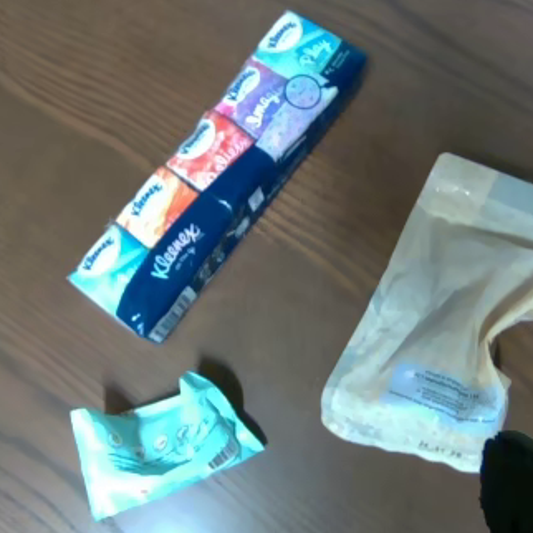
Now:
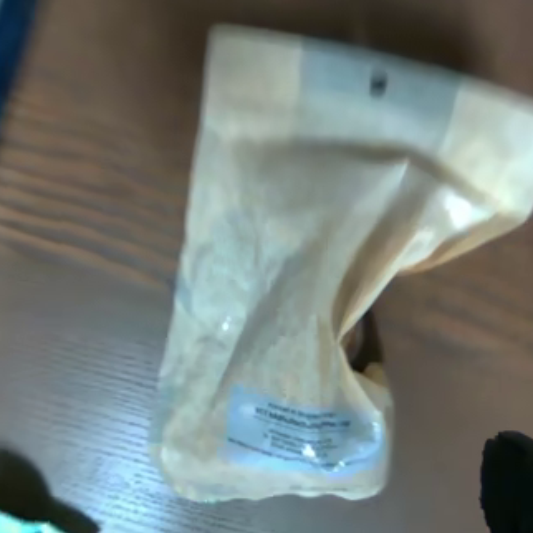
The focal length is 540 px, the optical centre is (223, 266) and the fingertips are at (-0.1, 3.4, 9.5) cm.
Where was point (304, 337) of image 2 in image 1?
[461, 334]
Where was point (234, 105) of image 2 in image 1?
[440, 198]
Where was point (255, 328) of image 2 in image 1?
[424, 328]
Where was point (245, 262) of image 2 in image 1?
[425, 288]
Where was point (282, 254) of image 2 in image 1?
[453, 287]
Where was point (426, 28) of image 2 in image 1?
out of view
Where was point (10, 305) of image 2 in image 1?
[263, 274]
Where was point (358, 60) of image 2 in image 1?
[530, 189]
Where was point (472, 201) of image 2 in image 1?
out of view
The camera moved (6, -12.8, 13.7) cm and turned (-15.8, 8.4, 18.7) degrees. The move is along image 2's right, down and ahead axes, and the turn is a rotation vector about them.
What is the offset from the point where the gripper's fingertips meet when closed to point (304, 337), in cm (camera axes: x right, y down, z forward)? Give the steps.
Match in image 1: (461, 334)
Lens distortion: small
With the camera's turn undone = (461, 334) rotated by (15.8, -8.4, -18.7) degrees = (361, 121)
Shift in y = 121 - 337 = -216 px
Pixels from centre = 121 - 266 = -145 px
Depth = (focal length · move down - pixels from centre · move ahead) / shift = (540 · (-12.8) - (-145) · 13.7) / (-216) = (-6912 - (-1986.5)) / (-216) = -4925.5 / (-216) = 22.8 cm
Right of the camera = (x - centre x) · depth / focal length = (304 - 223) · 22.8 / 540 = 3.4 cm
Down from the camera = (y - centre y) · depth / focal length = (337 - 266) · 22.8 / 540 = 3.0 cm
From the fingertips = (right, down, depth) - fingertips = (3.4, 3.0, 22.8) - (-0.1, 3.4, 9.5) = (3.5, -0.4, 13.3) cm
Is that point where the fingertips would close? no
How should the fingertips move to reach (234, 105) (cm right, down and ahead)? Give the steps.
Match in image 1: (440, 198)
Lens distortion: small
With the camera's turn undone = (440, 198) rotated by (15.8, -8.4, -18.7) degrees = (310, -12)
Shift in y = -12 - 105 = -117 px
Pixels from centre = -12 - 266 = -278 px
Depth = (focal length · move down - pixels from centre · move ahead) / shift = (540 · (-12.8) - (-278) · 13.7) / (-117) = (-6912 - (-3808.6)) / (-117) = -3103.4 / (-117) = 26.5 cm
Right of the camera = (x - centre x) · depth / focal length = (234 - 223) · 26.5 / 540 = 0.5 cm
Down from the camera = (y - centre y) · depth / focal length = (105 - 266) · 26.5 / 540 = -7.9 cm
From the fingertips = (right, down, depth) - fingertips = (0.5, -7.9, 26.5) - (-0.1, 3.4, 9.5) = (0.6, -11.3, 17.0) cm
Is that point where the fingertips would close? no
